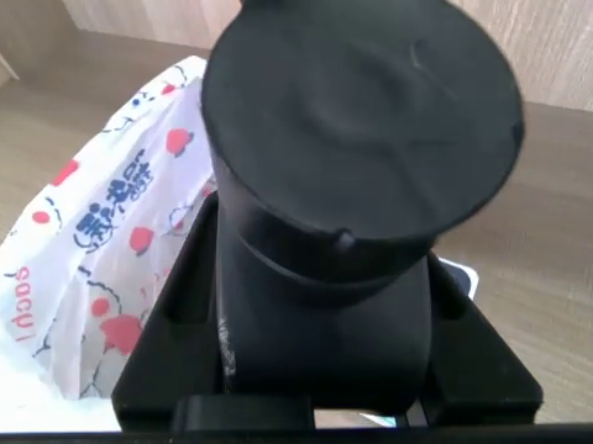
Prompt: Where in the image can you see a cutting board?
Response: I can't find the cutting board in this picture.

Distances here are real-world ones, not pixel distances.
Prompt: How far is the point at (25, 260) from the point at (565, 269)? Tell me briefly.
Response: The distance is about 0.423 m.

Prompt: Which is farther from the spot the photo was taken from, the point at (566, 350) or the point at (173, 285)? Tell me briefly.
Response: The point at (566, 350) is more distant.

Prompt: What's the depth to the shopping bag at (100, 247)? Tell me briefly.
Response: About 0.344 m.

